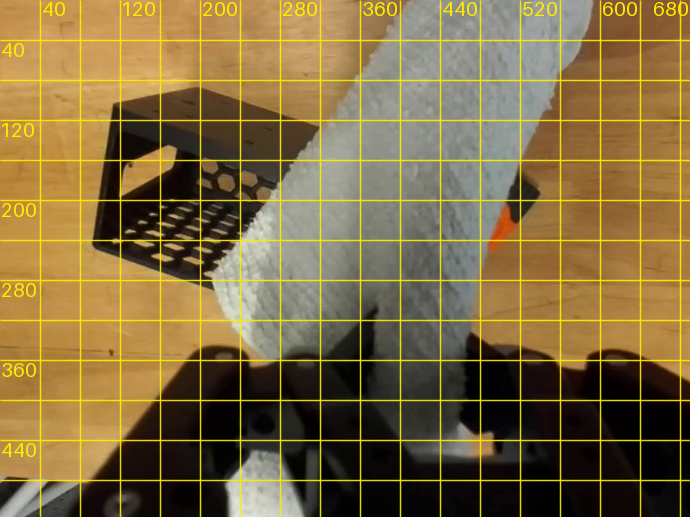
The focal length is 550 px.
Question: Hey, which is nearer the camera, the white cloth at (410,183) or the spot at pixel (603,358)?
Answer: the spot at pixel (603,358)

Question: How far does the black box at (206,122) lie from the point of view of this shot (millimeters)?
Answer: 296 mm

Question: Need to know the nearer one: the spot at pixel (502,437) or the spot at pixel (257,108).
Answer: the spot at pixel (502,437)

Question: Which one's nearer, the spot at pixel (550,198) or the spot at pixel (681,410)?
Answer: the spot at pixel (681,410)

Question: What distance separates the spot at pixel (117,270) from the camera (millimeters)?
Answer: 436 mm

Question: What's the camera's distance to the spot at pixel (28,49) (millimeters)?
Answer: 380 mm

